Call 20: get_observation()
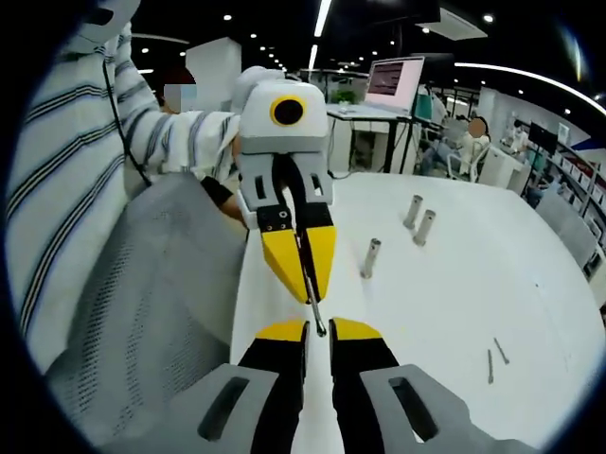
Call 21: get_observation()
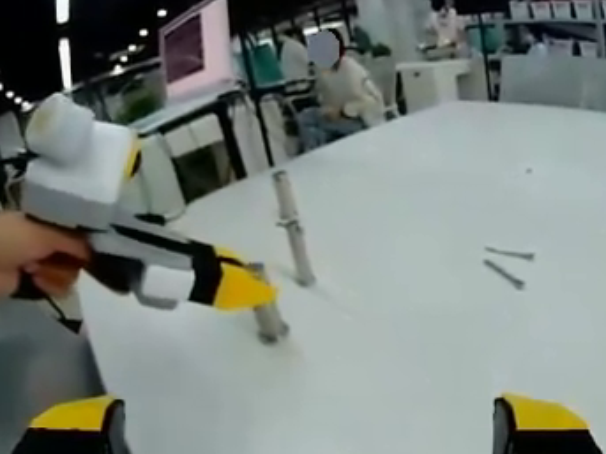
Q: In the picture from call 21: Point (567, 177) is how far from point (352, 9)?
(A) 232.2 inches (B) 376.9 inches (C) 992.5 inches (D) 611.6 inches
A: A
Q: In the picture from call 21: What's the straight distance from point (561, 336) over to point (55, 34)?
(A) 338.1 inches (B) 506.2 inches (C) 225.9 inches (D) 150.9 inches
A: C
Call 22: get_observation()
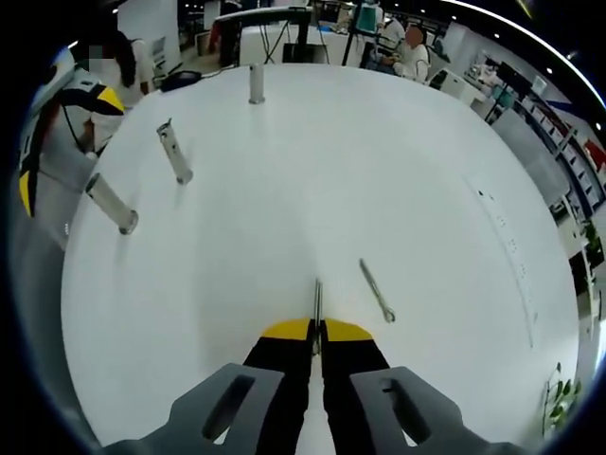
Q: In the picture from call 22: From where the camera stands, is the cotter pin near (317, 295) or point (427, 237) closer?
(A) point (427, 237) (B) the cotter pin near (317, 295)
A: B
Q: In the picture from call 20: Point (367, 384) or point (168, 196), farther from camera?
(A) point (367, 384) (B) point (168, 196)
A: B
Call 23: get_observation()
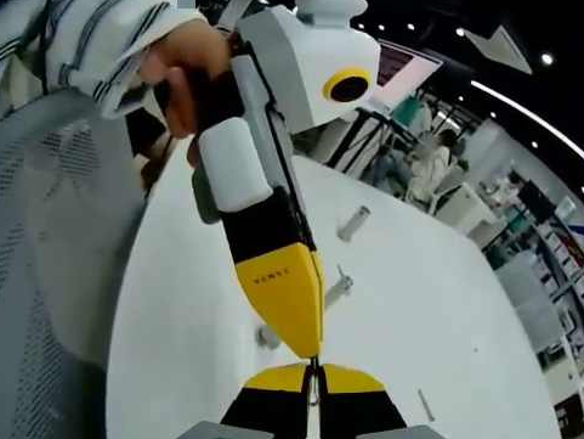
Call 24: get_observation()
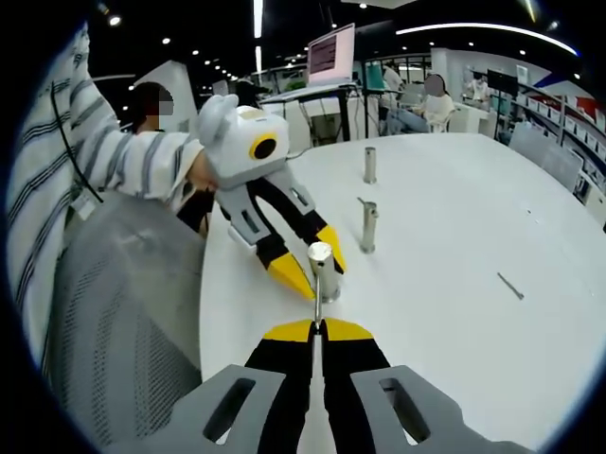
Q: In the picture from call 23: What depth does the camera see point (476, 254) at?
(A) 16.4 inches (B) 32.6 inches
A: B
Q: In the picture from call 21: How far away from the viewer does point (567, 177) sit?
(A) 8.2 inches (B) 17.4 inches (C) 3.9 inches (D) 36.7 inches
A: B
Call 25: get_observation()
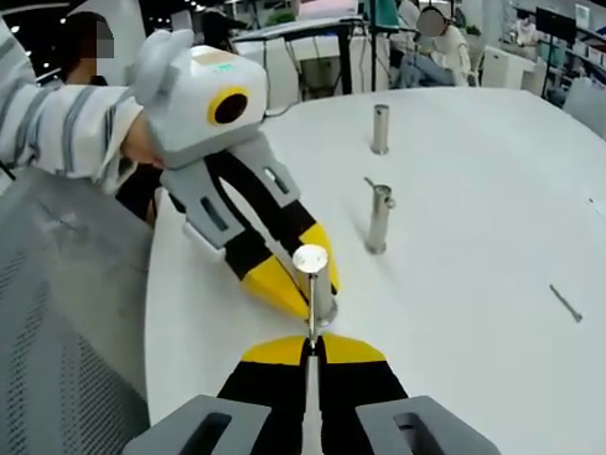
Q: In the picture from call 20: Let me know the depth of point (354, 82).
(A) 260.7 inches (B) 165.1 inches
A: B
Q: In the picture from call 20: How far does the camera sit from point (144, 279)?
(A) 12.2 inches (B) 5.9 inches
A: B
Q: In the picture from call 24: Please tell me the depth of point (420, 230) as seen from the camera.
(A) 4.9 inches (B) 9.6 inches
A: B
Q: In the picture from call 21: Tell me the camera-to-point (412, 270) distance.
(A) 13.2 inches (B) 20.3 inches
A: A
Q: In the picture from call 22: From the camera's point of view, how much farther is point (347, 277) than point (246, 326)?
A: 1.0 inches
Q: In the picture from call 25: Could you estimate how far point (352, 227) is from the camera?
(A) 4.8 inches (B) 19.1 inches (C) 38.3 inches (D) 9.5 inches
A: D
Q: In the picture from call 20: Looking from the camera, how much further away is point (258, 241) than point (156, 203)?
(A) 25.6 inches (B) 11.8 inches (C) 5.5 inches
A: C
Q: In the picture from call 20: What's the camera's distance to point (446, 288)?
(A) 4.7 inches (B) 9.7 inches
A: B
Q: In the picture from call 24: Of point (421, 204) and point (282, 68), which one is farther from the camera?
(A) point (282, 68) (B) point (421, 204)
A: A
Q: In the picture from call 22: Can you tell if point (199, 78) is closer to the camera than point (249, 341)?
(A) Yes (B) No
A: B
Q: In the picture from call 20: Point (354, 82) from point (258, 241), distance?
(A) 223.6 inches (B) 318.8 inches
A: A
